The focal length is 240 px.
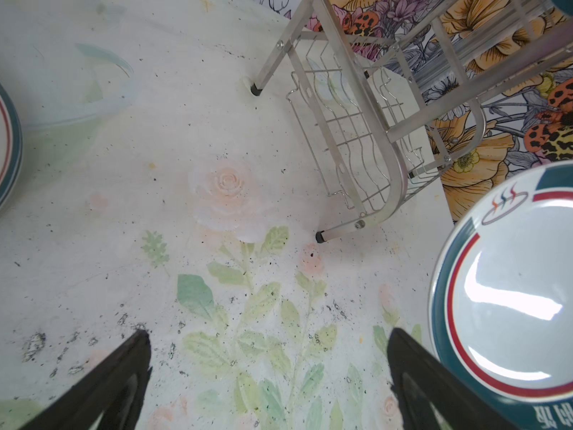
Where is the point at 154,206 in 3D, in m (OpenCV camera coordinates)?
(-0.139, -0.008, 0.244)

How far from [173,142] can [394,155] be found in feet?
0.781

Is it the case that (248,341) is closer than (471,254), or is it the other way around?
(471,254)

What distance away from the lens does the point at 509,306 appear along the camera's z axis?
192 mm

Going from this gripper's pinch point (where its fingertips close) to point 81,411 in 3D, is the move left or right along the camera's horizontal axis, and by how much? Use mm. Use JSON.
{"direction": "left", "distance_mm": 43}

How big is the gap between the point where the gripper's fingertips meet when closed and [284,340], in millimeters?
217

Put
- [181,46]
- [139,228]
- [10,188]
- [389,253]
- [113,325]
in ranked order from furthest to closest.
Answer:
[389,253], [181,46], [139,228], [113,325], [10,188]

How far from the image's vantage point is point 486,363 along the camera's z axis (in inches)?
7.56

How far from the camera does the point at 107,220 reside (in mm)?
218

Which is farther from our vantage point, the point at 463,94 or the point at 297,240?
the point at 297,240

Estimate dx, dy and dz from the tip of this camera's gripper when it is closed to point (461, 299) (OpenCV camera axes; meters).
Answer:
(0.133, 0.009, 0.091)

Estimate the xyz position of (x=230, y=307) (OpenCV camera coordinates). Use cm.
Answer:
(-6.2, 9.4, 26.4)

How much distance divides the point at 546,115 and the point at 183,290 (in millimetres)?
753

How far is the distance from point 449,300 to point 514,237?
0.200ft

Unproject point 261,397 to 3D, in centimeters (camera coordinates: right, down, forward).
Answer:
(-2.8, 18.1, 26.1)

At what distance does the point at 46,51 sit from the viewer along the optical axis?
0.219m

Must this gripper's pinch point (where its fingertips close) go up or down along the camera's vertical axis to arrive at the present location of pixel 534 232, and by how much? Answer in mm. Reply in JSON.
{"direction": "up", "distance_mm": 37}

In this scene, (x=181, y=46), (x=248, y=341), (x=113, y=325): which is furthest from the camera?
(x=181, y=46)

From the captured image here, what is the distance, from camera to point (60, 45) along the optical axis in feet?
0.746

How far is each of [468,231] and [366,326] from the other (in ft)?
0.796

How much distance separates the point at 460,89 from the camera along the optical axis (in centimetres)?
18.5

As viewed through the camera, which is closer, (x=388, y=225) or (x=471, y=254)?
(x=471, y=254)

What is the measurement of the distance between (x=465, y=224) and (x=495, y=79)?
9.4cm

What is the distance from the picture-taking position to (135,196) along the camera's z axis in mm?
236

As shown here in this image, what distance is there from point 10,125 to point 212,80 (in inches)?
8.53

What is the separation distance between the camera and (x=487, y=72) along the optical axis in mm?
173

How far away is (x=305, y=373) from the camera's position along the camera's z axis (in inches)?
11.69
